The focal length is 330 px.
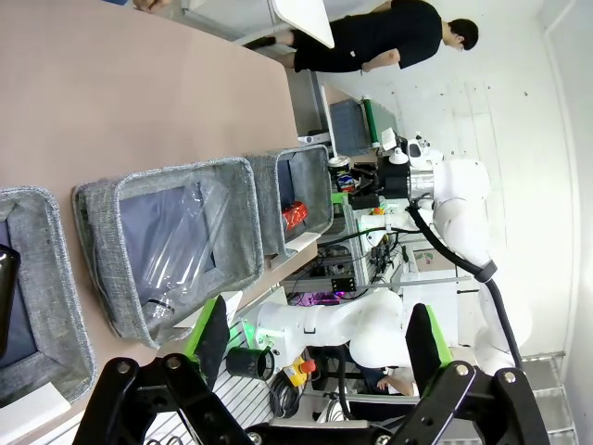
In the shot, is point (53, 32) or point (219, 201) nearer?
point (53, 32)

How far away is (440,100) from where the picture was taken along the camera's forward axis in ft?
6.382

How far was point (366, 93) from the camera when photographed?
2.108m

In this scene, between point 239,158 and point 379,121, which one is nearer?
point 239,158

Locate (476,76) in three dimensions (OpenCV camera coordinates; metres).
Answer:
(1.129, -1.061, 1.799)

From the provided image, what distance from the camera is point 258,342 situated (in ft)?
2.610

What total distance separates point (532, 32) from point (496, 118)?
69.5 cm

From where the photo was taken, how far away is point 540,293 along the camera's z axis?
212.7cm

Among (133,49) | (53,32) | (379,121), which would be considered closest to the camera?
(53,32)

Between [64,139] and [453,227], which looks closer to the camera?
[64,139]

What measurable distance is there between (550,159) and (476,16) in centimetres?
107.7

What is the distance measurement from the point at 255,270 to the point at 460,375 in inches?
19.21

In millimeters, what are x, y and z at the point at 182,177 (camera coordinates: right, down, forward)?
(-183, -94, 480)

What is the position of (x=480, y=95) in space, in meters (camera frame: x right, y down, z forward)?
(1.159, -0.939, 1.841)

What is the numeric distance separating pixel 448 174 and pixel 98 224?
1.968ft

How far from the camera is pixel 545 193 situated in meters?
1.882

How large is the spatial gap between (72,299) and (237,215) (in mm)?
314

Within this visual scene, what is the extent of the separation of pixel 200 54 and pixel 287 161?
33.2cm

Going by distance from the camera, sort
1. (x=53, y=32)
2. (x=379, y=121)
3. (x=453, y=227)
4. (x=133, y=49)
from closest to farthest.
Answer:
(x=53, y=32)
(x=133, y=49)
(x=453, y=227)
(x=379, y=121)

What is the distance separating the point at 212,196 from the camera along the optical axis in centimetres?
52.6

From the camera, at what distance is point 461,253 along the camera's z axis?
598 mm

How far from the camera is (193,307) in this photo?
18.74 inches

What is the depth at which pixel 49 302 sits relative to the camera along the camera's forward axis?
0.924ft
